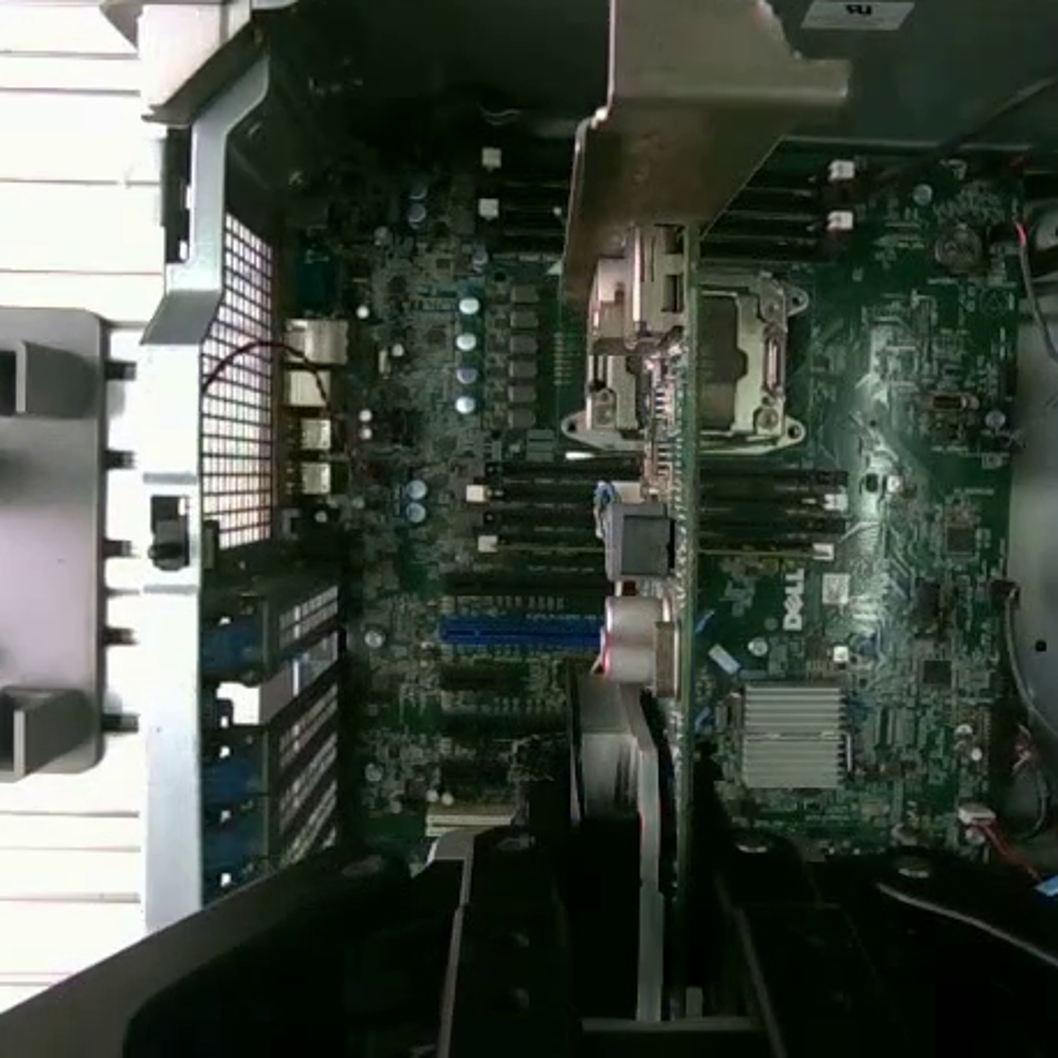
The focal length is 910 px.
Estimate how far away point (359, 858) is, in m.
0.104
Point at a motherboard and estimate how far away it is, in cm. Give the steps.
Location: (821, 433)
Edges: (306, 512), (1006, 497)
Apparent size = sqrt((1006 - 306)^2 + (512 - 497)^2) = 700 px
True size ≈ 29.9 cm
Depth = focal length * true size / apparent size = 910 * 29.9 / 700 = 38.9 cm
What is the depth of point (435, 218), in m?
0.382
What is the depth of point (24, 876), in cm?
41.1
